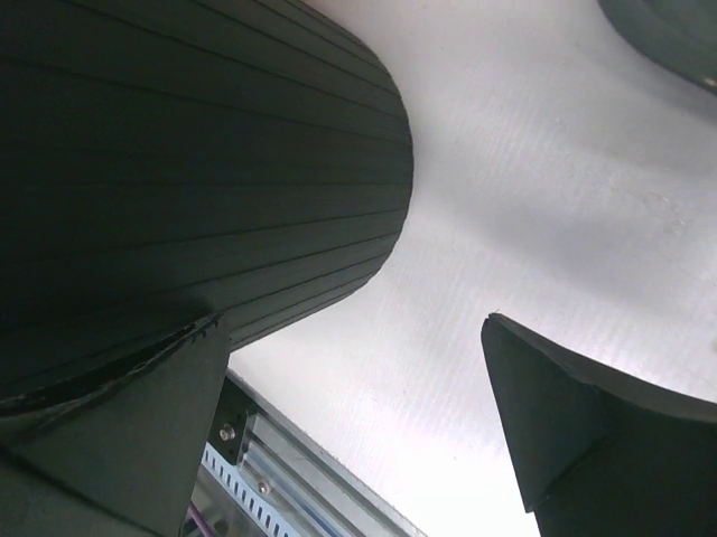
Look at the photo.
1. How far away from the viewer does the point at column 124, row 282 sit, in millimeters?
It's roughly 109 millimeters from the lens.
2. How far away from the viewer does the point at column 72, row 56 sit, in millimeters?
It's roughly 88 millimeters from the lens.
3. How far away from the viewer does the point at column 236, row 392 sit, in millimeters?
It's roughly 365 millimeters from the lens.
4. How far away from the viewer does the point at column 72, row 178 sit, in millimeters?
It's roughly 93 millimeters from the lens.
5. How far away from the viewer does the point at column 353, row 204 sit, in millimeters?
It's roughly 190 millimeters from the lens.
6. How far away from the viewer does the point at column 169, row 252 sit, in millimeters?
It's roughly 117 millimeters from the lens.
